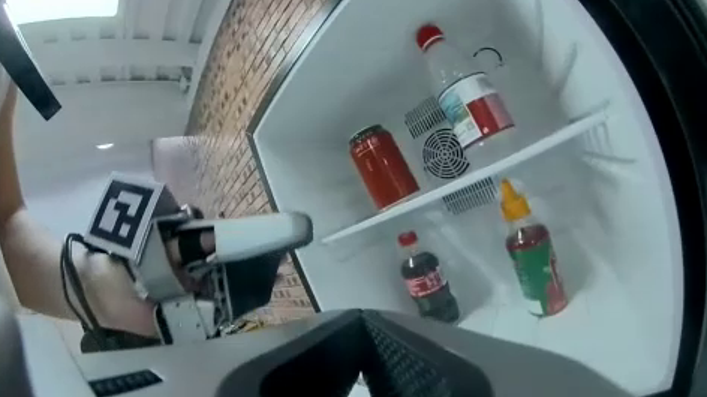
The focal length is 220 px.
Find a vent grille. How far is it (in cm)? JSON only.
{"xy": [481, 194], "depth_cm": 33.4}
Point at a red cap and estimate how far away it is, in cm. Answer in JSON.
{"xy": [429, 33], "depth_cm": 23.0}
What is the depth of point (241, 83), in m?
1.000
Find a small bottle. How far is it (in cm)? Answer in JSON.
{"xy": [429, 289], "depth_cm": 30.4}
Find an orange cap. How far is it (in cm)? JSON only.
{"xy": [516, 207], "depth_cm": 23.1}
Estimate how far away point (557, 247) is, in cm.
26.2
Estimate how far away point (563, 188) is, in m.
0.252
